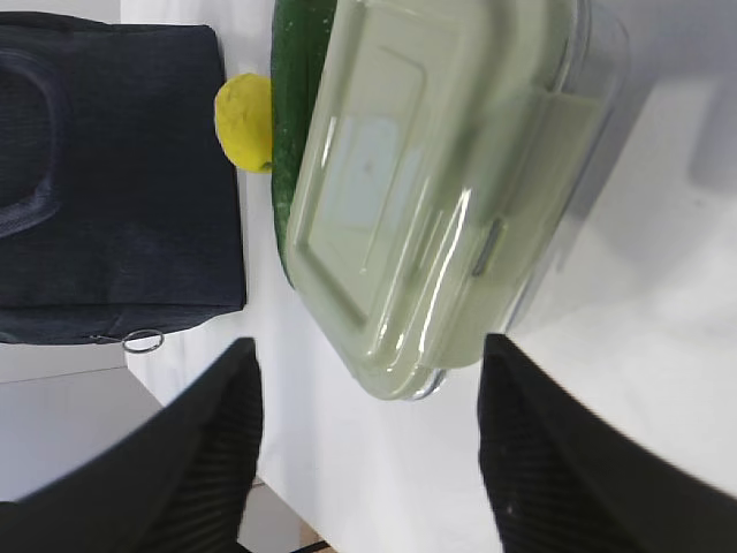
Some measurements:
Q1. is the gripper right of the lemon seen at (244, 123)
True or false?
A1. true

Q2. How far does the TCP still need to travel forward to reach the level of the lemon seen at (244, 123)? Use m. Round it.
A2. 0.23 m

